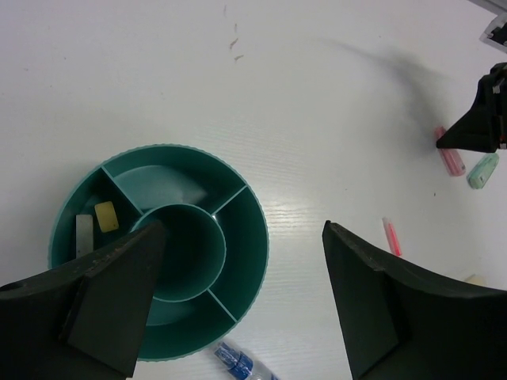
Operator: Relative to the hand, does the organiser near (261,237) fall on the left or right?
Robot: right
Operator: How far must you still advance to be level with the organiser near (261,237)?
Robot: approximately 52 mm
